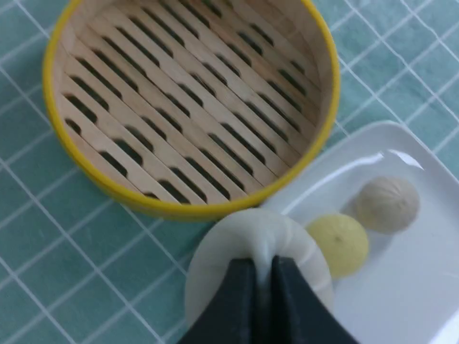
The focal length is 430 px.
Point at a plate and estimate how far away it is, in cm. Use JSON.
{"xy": [446, 285], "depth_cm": 38.6}
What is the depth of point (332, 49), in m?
0.342
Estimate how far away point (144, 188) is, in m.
0.340
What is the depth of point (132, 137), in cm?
34.5
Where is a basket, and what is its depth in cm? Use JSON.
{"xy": [191, 82], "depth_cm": 36.4}
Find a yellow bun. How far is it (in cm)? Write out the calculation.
Position in the image: (336, 231)
Edges: (328, 215), (357, 270)
Size in the image = √((357 − 328)² + (270 − 215)²) = 62 px
Real size ≈ 4.8 cm
Depth = focal length × real size / size in the image = 430 × 4.8 / 62 = 33.3 cm
